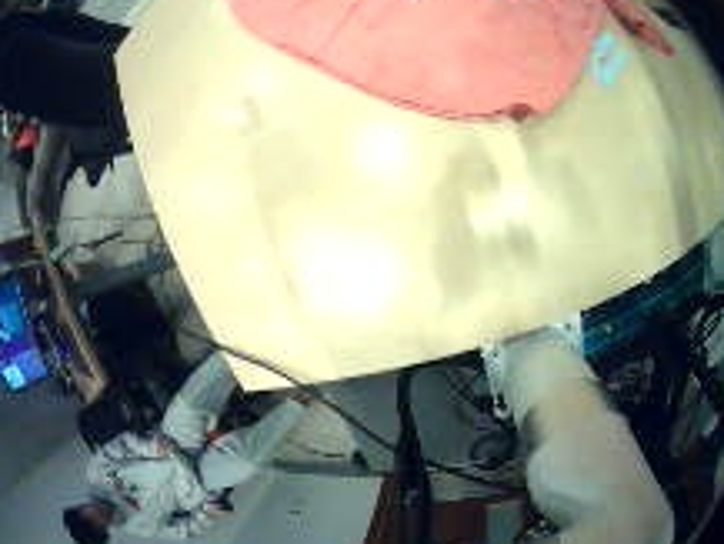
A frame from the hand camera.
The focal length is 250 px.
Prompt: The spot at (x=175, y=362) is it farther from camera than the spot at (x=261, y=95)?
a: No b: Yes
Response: b

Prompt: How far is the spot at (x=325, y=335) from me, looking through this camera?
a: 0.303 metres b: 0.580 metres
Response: a

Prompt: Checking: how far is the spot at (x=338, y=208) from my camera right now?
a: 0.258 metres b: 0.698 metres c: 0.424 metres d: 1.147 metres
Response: a

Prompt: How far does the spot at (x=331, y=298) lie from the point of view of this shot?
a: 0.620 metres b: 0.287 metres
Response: b

